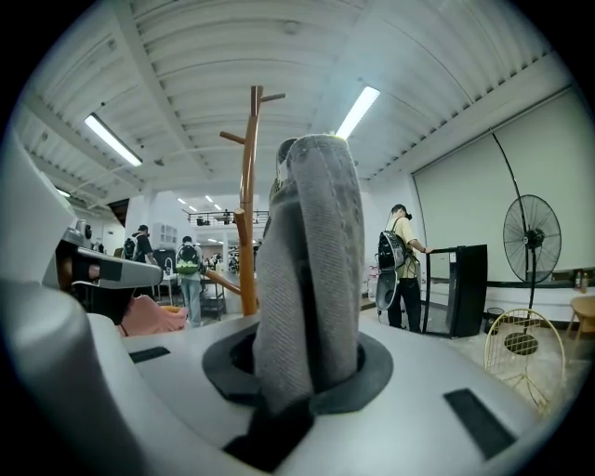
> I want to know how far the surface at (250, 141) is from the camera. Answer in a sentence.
The surface at (250, 141) sits about 0.35 m away.
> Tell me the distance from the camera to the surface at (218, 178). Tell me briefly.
3.00 m, roughly.
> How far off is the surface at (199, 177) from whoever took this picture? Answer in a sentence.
I'd estimate 2.89 m.
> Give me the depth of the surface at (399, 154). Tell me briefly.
About 2.55 m.
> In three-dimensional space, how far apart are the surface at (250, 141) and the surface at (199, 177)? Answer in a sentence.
I'd say 3.67 m.
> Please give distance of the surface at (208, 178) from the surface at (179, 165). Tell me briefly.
0.76 m
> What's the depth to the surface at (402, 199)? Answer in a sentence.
The camera is 2.87 m from the surface at (402, 199).
